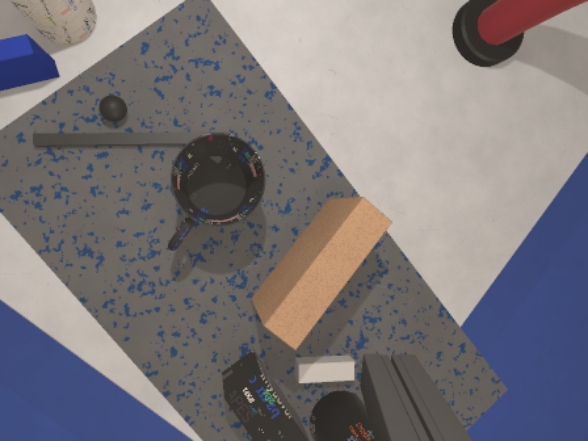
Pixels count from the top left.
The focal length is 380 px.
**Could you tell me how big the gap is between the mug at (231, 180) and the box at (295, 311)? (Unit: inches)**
Approx. 2.8 inches.

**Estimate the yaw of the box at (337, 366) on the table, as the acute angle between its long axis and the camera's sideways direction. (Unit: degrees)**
Approx. 1°.

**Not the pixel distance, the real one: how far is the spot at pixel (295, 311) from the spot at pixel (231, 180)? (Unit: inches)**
Approx. 6.7 inches.

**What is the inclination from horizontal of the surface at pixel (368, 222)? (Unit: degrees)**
Approx. 0°.

